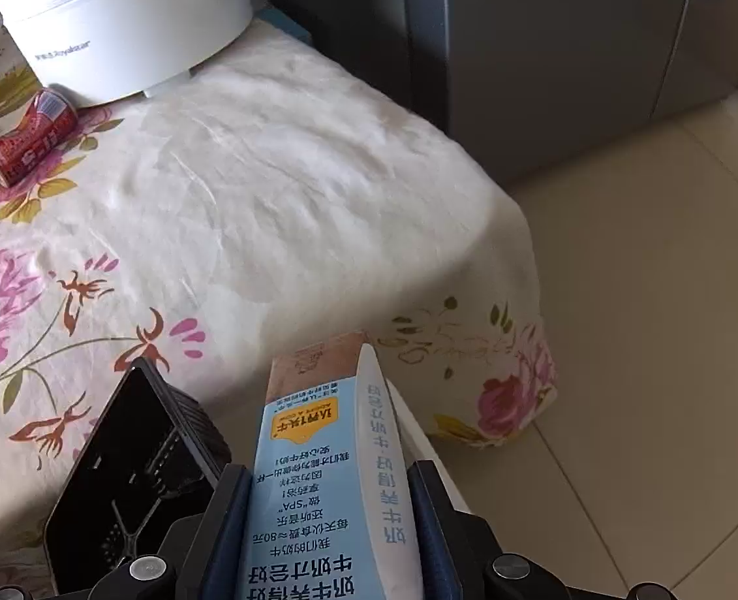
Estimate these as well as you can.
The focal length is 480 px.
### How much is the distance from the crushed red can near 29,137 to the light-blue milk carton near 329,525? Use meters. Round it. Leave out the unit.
0.39

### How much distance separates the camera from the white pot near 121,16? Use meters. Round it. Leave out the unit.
0.29

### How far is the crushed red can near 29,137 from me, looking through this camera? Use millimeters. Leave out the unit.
308

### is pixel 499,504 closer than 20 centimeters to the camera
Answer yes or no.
no

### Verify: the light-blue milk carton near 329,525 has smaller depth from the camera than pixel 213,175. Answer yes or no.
yes

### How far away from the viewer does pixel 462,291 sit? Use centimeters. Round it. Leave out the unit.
27

